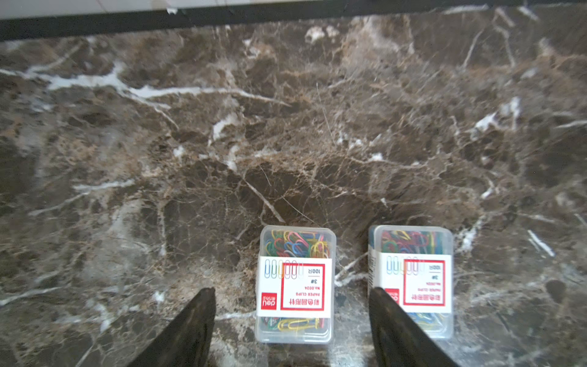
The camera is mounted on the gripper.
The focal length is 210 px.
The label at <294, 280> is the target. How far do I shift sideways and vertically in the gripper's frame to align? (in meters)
right by 0.002 m and down by 0.025 m

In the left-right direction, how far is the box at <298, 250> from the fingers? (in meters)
right by 0.005 m

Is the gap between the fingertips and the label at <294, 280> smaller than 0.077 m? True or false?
true

